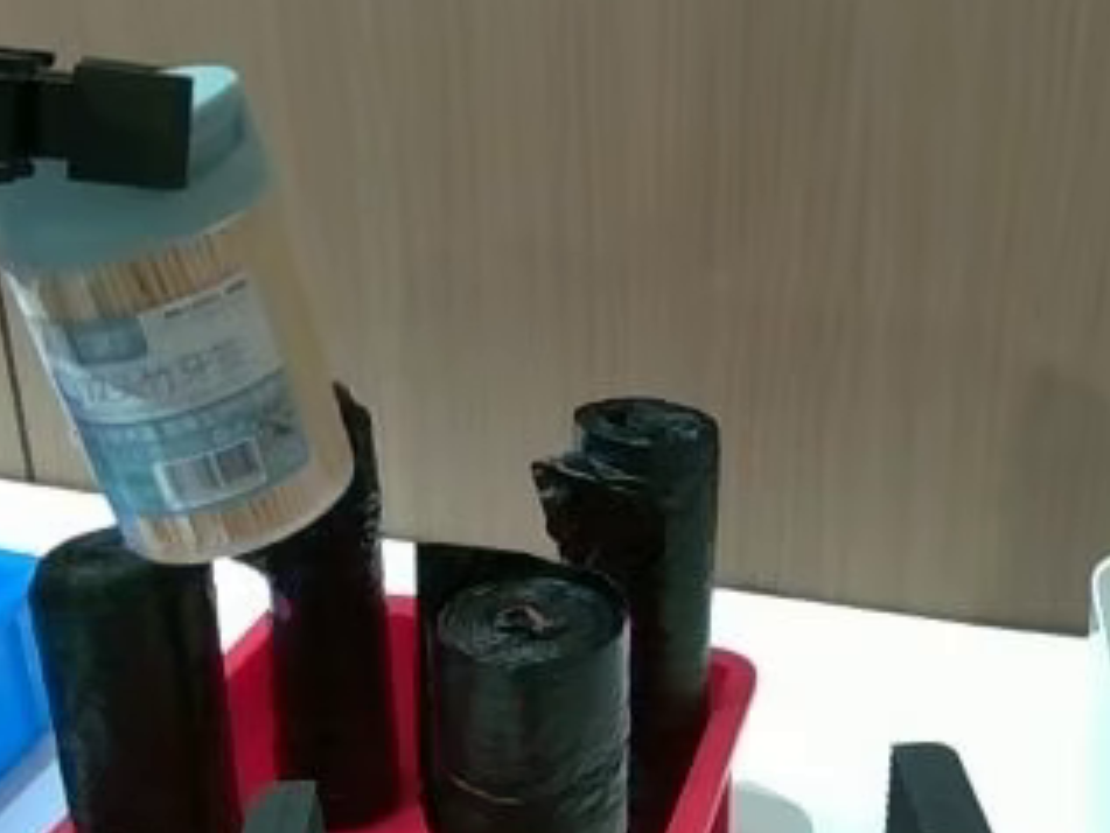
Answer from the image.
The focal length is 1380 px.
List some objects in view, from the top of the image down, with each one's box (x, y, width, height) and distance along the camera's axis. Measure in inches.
- black plastic bag roll: [242, 385, 161, 445]; 18.9 in
- black plastic bag roll: [413, 542, 137, 284]; 13.6 in

